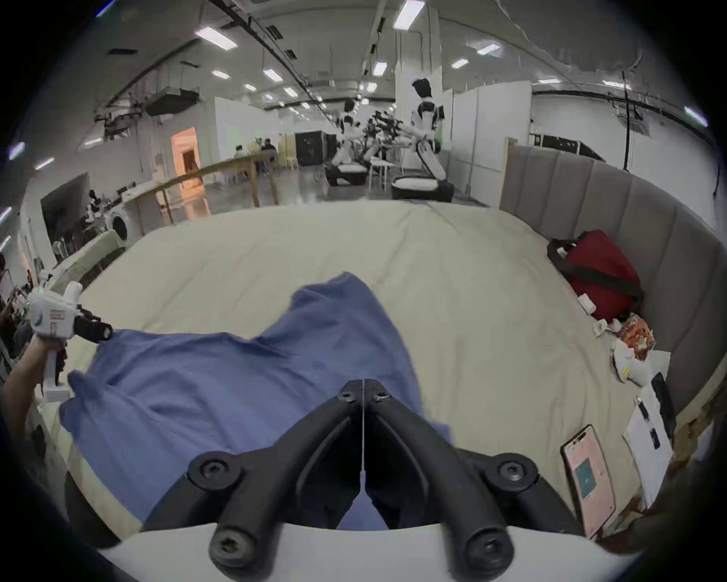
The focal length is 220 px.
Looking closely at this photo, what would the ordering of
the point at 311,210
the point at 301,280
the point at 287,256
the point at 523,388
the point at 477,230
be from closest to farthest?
1. the point at 523,388
2. the point at 301,280
3. the point at 287,256
4. the point at 477,230
5. the point at 311,210

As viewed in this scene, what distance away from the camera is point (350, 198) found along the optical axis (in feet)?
9.010

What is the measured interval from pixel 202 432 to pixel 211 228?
83.1cm

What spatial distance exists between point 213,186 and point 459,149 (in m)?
6.863

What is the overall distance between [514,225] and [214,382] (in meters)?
0.969

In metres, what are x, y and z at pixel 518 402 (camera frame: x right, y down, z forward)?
(0.192, 0.137, 0.198)

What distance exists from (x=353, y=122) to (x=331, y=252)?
343.9 centimetres

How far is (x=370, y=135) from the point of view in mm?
2991

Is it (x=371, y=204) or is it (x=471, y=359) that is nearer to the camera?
(x=471, y=359)

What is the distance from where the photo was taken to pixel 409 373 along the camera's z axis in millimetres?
239

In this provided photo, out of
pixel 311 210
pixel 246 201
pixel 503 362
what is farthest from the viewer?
pixel 246 201

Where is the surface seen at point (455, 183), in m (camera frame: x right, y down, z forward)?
(1.522, -1.778, 3.065)

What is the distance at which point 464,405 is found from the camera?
0.207 m

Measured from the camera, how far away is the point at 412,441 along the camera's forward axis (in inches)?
2.71

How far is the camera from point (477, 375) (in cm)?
23.6

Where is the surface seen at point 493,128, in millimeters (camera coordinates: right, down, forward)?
(1639, -2060, 1870)

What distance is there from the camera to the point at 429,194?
2.072m

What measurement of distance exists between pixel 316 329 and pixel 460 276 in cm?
30.1

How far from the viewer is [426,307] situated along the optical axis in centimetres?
34.0

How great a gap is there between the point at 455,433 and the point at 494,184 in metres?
2.953

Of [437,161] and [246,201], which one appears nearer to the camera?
[437,161]

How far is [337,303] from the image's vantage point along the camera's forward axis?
319mm

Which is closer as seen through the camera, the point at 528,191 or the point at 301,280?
the point at 301,280
